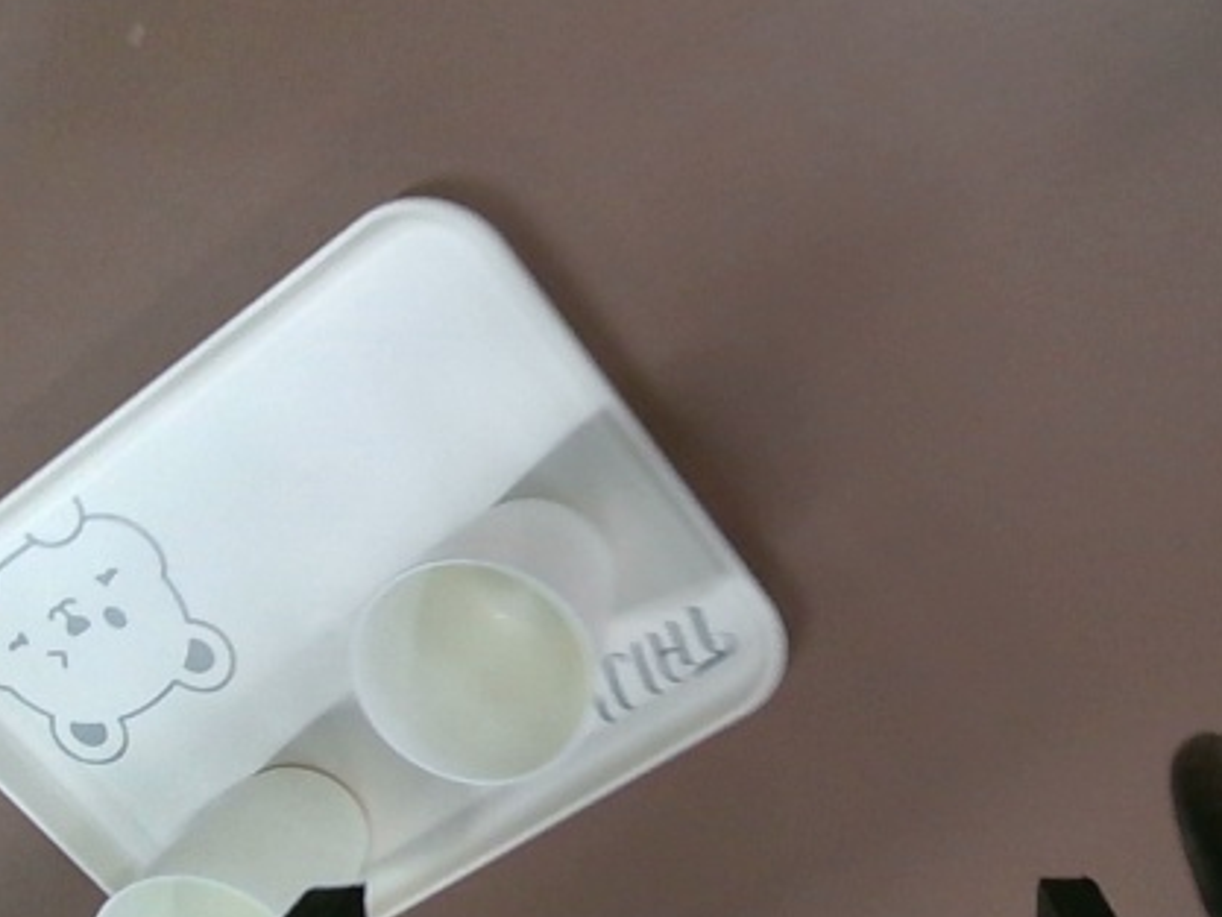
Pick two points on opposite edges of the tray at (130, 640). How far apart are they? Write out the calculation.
Real size ≈ 22.1 cm
Edges: (143, 390), (493, 856)
Size in the image = √((493 - 143)² + (856 - 390)²) = 583 px
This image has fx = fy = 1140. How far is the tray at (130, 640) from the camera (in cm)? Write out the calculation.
Distance from the camera = focal length · real size / size in the image = 1140 · 22.1 / 583 = 43.2 cm
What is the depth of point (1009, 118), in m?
0.36
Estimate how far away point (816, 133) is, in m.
0.36
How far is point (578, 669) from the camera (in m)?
0.36
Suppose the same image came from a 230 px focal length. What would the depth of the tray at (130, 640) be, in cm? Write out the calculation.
Distance from the camera = focal length · real size / size in the image = 230 · 22.1 / 583 = 8.7 cm
